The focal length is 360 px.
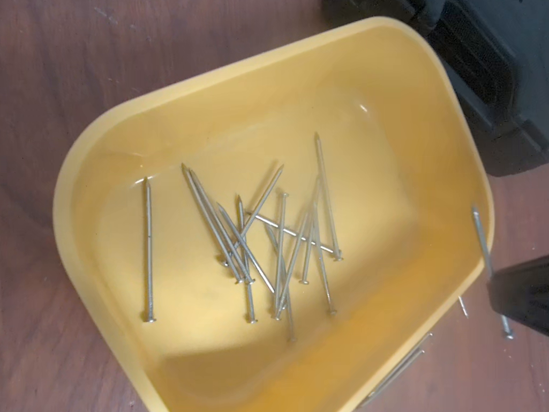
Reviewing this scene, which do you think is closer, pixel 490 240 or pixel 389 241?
pixel 490 240

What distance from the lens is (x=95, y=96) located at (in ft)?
0.697

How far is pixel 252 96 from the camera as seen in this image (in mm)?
217

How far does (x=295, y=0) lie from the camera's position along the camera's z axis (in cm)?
28.6

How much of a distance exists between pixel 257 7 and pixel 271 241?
0.157 metres

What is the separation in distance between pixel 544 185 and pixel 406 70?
0.274m

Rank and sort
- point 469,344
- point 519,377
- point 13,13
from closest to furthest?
point 13,13 → point 469,344 → point 519,377

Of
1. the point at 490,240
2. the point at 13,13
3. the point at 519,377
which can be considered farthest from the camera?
the point at 519,377

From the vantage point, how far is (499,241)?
1.146ft

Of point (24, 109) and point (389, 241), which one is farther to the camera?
point (389, 241)

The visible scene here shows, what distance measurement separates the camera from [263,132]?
0.829 ft

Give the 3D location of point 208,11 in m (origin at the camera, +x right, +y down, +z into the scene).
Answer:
(-0.043, -0.118, 0.254)

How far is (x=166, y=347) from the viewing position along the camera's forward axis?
0.199m

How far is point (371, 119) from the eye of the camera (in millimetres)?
297

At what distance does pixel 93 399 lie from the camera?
0.182 meters

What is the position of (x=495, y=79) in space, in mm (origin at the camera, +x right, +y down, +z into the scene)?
(183, -97, 300)

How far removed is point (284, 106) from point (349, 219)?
90mm

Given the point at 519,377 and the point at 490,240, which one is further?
the point at 519,377

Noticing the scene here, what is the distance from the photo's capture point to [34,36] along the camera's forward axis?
20.7 centimetres

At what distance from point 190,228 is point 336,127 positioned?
13.4cm

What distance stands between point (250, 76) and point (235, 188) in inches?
2.72

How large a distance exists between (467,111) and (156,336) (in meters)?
0.284

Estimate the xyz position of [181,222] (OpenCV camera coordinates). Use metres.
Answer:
(-0.055, 0.010, 0.217)
